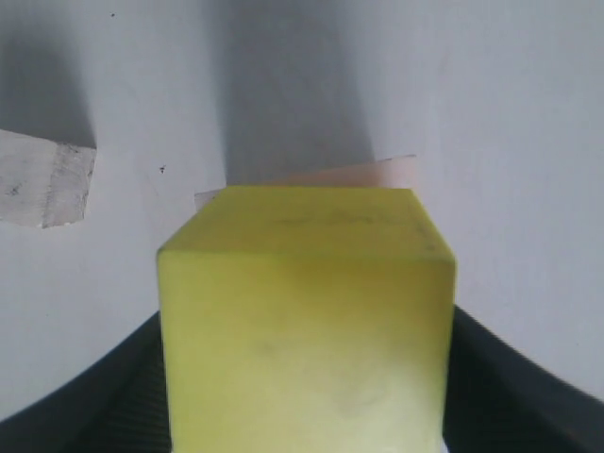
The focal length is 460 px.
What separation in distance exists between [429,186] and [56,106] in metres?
0.197

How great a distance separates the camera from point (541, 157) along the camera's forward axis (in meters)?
0.245

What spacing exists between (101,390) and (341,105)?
0.193 metres

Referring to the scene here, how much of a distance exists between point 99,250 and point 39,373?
7.3 cm

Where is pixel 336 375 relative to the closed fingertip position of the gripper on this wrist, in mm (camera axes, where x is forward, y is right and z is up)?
(-38, 5, 4)

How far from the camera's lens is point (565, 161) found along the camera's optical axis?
0.805 feet

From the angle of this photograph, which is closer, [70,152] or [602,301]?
[70,152]

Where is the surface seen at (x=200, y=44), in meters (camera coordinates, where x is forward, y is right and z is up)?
(0.239, -0.051, 0.083)

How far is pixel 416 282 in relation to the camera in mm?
80

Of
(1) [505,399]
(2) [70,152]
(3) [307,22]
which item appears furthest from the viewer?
(3) [307,22]

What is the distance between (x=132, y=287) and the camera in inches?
9.64

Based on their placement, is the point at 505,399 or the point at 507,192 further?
the point at 507,192

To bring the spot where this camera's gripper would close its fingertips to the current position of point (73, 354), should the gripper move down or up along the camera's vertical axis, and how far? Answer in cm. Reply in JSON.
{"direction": "down", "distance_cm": 4.3}

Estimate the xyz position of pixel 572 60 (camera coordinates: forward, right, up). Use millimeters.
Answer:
(242, 140, 76)

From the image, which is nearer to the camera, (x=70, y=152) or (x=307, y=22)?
(x=70, y=152)

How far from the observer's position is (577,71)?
0.243 metres

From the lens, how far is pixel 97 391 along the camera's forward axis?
74 millimetres

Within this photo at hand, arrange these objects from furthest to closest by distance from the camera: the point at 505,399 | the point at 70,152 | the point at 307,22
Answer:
the point at 307,22 → the point at 70,152 → the point at 505,399

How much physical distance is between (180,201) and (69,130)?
0.067 metres

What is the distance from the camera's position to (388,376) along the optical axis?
0.270 feet

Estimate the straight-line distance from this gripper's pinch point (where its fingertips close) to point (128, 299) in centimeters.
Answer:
15.6

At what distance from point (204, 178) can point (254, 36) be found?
0.077 m

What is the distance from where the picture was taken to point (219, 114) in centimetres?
24.1

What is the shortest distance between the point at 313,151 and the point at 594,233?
0.507 ft

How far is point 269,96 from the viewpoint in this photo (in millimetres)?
241

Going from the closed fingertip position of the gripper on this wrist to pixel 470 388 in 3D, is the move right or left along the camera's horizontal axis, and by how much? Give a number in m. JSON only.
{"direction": "right", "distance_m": 0.030}

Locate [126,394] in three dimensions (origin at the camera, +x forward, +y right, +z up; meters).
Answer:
(0.076, -0.028, -0.031)
